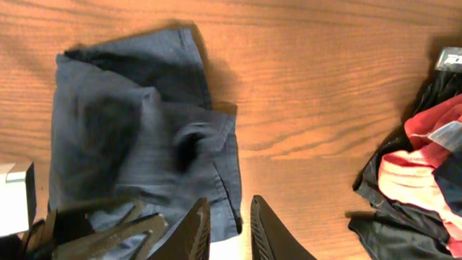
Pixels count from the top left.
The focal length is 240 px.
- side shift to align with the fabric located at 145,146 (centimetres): left: 11
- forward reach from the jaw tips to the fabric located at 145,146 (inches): 8
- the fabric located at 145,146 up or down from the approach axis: down
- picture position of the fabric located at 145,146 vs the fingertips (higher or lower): higher
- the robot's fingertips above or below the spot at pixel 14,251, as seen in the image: above
